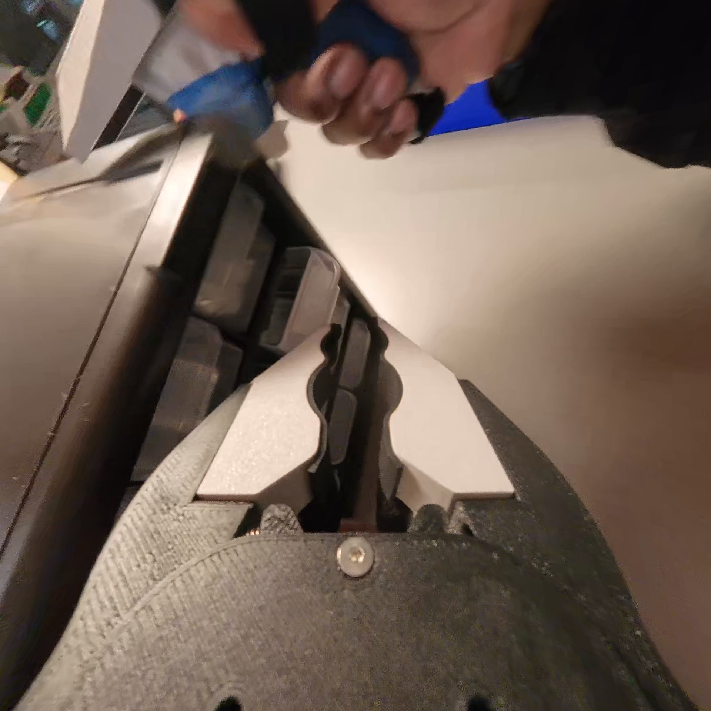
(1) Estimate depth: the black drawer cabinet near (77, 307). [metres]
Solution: From the lens, the black drawer cabinet near (77, 307) is about 0.097 metres away.
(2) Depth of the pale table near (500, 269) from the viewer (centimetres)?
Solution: In this image, the depth of the pale table near (500, 269) is roughly 27.0 centimetres.
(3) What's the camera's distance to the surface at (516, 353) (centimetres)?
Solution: The surface at (516, 353) lies at roughly 24.4 centimetres from the camera.
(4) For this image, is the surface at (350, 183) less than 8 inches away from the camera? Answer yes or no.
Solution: no
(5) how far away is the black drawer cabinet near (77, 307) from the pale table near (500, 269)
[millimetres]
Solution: Taking depth into account, the pale table near (500, 269) and the black drawer cabinet near (77, 307) are 287 millimetres apart.
